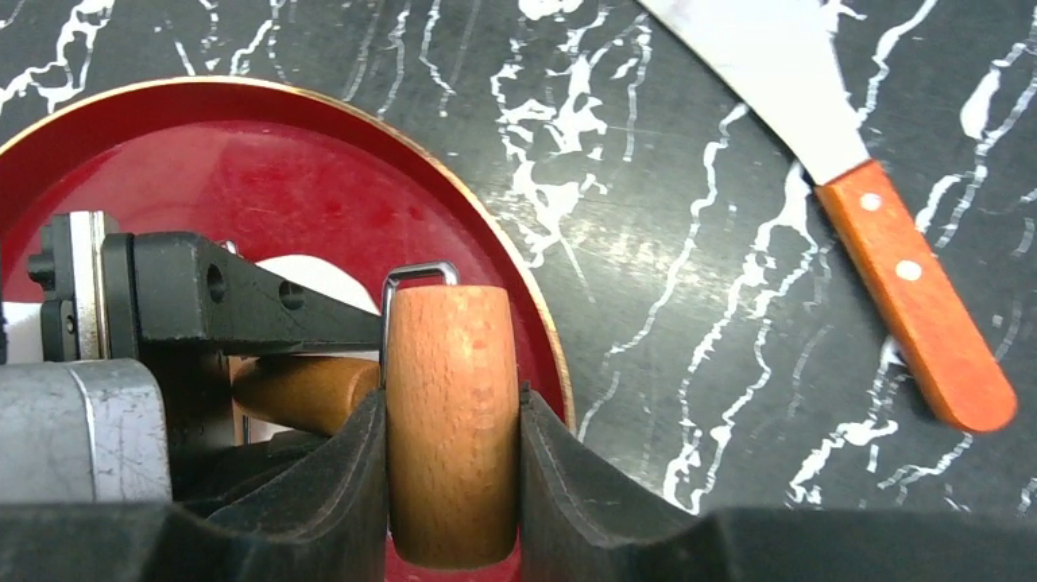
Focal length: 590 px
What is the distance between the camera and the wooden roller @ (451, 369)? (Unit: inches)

I'd estimate 4.7in.

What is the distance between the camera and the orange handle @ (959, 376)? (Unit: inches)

I'd estimate 8.9in.

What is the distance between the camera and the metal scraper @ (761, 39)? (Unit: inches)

I'd estimate 9.3in.

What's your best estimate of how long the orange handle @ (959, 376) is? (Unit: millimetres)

It's about 114mm long.

